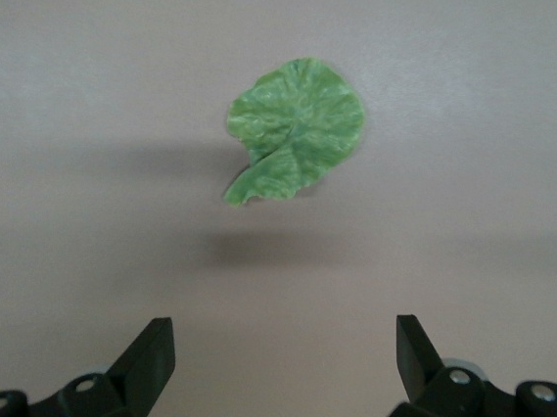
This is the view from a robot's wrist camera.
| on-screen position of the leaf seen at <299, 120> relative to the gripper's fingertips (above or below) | above |
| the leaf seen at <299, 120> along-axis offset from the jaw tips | 183 millimeters |
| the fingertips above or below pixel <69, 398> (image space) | above |
